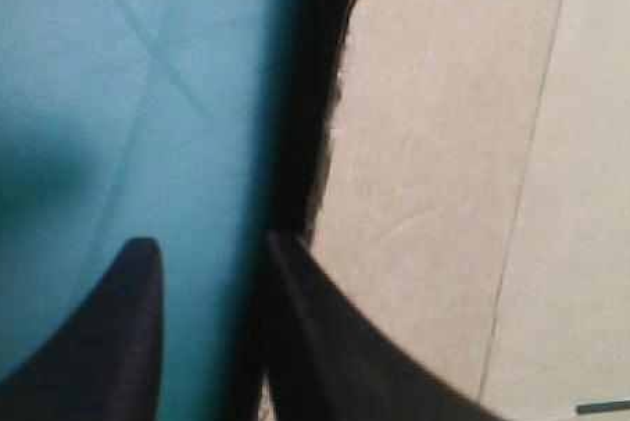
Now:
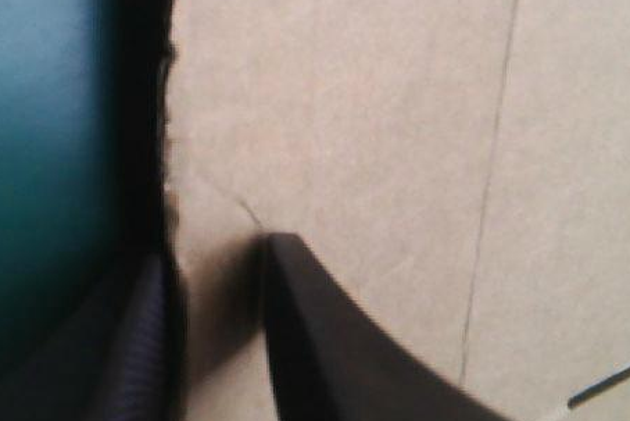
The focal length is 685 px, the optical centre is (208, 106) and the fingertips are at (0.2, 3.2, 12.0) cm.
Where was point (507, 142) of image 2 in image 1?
[538, 151]
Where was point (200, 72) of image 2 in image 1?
[370, 10]
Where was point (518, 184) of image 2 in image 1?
[545, 189]
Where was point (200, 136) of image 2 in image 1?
[361, 50]
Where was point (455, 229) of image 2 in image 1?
[498, 202]
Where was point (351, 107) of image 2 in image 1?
[445, 72]
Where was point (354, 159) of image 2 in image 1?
[442, 110]
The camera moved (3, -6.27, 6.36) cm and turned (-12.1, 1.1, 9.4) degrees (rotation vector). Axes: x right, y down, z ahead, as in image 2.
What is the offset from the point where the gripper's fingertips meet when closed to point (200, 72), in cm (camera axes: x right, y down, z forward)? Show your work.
In image 1: (370, 10)
Lens distortion: small
Corrected for the turn = (370, 10) rotated by (12.1, -1.1, -9.4) degrees = (334, -169)
Disparity in y = -169 − 72 = -241 px
Pixels from centre = -169 − 106 = -275 px
Depth = (focal length × move down − pixels from centre × move ahead) ÷ disparity = (685 × (-6.27) − (-275) × 6.36) ÷ (-241) = (-4294.95 − (-1749)) ÷ (-241) = -2545.95 ÷ (-241) = 10.6 cm
Right of the camera = (x − centre x) × depth ÷ focal length = (200 − 208) × 10.6 ÷ 685 = -0.1 cm
Down from the camera = (y − centre y) × depth ÷ focal length = (72 − 106) × 10.6 ÷ 685 = -0.5 cm
Offset = (right, down, depth) − fingertips = (-0.1, -0.5, 10.6) − (0.2, 3.2, 12.0) = (-0.3, -3.7, -1.4) cm
Between the fingers? no
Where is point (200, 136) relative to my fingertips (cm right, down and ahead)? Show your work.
In image 1: (361, 50)
Lens distortion: small
Corrected for the turn = (361, 50) rotated by (12.1, -1.1, -9.4) degrees = (330, -124)
Disparity in y = -124 − 136 = -260 px
Pixels from centre = -124 − 106 = -230 px
Depth = (focal length × move down − pixels from centre × move ahead) ÷ disparity = (685 × (-6.27) − (-230) × 6.36) ÷ (-260) = (-4294.95 − (-1462.8)) ÷ (-260) = -2832.15 ÷ (-260) = 10.9 cm
Right of the camera = (x − centre x) × depth ÷ focal length = (200 − 208) × 10.9 ÷ 685 = -0.1 cm
Down from the camera = (y − centre y) × depth ÷ focal length = (136 − 106) × 10.9 ÷ 685 = 0.5 cm
Offset = (right, down, depth) − fingertips = (-0.1, 0.5, 10.9) − (0.2, 3.2, 12.0) = (-0.3, -2.7, -1.1) cm
Between the fingers? no
